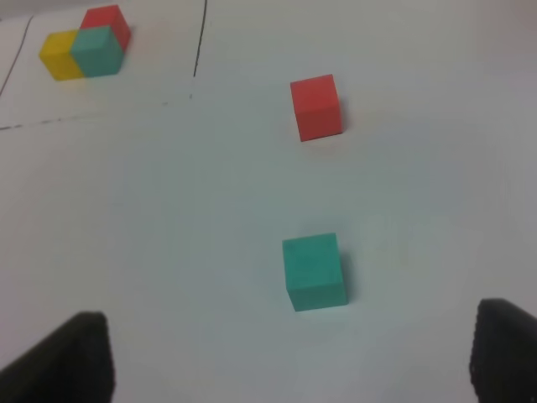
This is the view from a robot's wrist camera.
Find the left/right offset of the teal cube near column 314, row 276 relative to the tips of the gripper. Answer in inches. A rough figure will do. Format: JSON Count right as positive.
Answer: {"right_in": 1}
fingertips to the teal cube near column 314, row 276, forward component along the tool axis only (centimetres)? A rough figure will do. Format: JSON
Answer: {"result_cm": 20}
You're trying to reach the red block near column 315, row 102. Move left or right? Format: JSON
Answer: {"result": "right"}
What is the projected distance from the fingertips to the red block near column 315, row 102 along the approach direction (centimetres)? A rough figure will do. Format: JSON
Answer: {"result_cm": 35}
